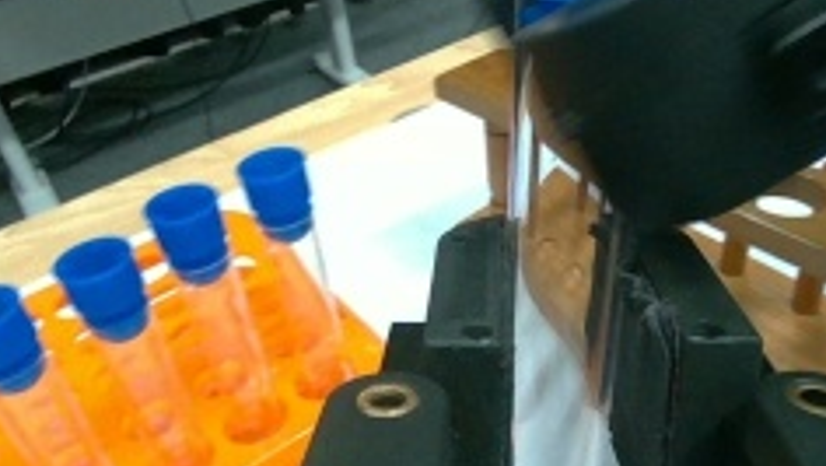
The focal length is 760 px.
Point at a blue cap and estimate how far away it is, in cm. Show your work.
Position in the image: (96, 271)
Opposite edges: (83, 242), (129, 333)
Apparent size = sqrt((129 - 83)^2 + (333 - 242)^2) = 102 px
Actual size ≈ 2.2 cm
Depth = focal length * actual size / apparent size = 760 * 2.2 / 102 = 16.4 cm
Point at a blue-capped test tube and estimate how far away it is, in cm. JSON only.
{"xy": [183, 218], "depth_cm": 16.6}
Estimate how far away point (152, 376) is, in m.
0.18
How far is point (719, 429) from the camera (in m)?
0.08
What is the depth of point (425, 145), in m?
0.41
